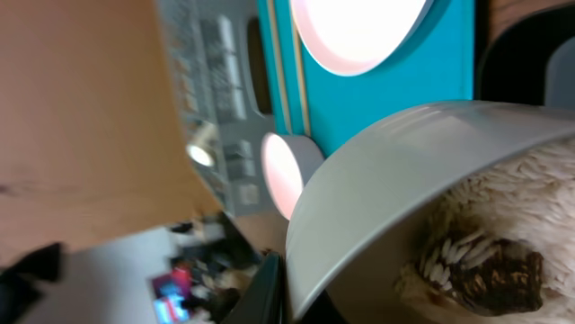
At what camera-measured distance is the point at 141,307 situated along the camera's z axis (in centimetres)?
270.2

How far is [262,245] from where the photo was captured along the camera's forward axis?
28.85 inches

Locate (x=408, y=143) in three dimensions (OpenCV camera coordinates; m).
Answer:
(0.029, -0.004, 0.068)

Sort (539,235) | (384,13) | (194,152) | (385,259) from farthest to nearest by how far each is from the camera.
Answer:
1. (194,152)
2. (384,13)
3. (385,259)
4. (539,235)

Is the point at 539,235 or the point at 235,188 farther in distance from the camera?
the point at 235,188

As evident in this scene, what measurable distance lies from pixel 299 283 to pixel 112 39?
101.4 centimetres

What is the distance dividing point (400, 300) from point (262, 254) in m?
0.666

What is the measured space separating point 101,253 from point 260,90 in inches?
107.25

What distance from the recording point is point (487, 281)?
0.335 feet

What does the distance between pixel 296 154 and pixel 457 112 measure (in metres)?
0.279

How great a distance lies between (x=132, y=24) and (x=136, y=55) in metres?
0.089

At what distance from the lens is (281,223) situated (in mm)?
578

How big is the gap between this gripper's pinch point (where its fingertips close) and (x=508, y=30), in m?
0.145

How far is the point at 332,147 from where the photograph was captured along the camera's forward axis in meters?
0.354

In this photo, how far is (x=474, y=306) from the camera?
0.345 feet

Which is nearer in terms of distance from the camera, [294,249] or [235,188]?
[294,249]

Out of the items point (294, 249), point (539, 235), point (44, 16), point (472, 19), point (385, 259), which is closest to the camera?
point (294, 249)

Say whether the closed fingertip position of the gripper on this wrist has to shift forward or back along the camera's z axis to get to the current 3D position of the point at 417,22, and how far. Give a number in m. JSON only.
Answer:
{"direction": "forward", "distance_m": 0.110}

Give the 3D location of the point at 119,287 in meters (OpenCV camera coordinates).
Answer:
(-1.487, 1.142, 2.606)

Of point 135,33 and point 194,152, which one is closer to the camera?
point 194,152

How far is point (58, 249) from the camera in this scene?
17.52 inches

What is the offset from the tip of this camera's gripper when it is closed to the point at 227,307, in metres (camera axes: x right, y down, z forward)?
(-0.102, 0.227, 0.424)

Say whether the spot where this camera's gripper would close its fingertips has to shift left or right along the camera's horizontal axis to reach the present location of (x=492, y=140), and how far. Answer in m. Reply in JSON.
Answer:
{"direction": "right", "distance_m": 0.040}

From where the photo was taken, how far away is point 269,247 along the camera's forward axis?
682mm

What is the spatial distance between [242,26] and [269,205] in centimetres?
29.5

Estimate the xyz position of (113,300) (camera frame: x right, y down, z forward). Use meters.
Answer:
(-1.540, 1.253, 2.598)

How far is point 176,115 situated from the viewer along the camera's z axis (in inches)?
37.80
